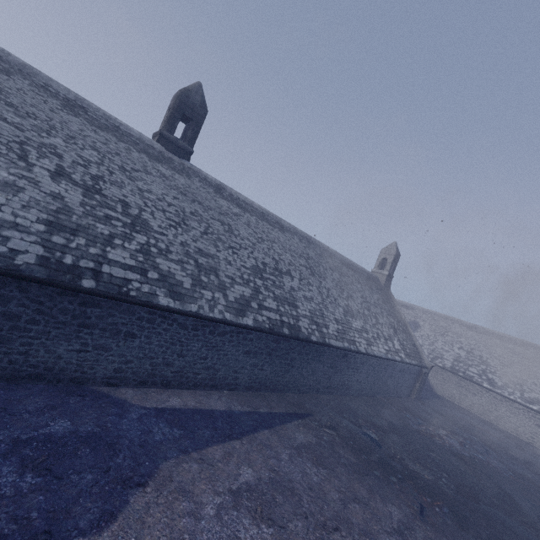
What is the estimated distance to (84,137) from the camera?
10.5m

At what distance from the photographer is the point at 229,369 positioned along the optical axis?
11008mm

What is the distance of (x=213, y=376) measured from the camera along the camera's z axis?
10.6 metres

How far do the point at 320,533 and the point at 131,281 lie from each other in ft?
26.9

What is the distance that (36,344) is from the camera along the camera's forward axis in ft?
23.3

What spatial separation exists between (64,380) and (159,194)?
768 cm

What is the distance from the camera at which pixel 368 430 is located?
1284 cm

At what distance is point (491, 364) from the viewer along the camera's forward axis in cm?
2870

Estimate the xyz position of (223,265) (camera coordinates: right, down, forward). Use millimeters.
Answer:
(-2070, -205, 11938)

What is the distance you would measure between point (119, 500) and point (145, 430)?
6.84 feet

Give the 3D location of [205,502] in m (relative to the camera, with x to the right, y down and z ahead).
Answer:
(-1.40, 5.03, 5.85)

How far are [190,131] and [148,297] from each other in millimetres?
10061

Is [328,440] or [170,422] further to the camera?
[328,440]

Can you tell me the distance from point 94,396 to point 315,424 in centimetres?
836

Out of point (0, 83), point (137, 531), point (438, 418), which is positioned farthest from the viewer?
point (438, 418)

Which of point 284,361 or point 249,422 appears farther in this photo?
point 284,361

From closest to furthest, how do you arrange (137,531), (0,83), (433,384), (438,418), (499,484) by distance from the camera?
(137,531) → (0,83) → (499,484) → (438,418) → (433,384)

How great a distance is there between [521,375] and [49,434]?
3725 centimetres

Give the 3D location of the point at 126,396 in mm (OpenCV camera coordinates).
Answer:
(-4396, 3880, 8250)

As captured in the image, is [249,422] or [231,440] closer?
[231,440]

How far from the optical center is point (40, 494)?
4.75 metres

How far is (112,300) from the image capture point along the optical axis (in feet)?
26.1

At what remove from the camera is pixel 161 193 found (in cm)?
1185
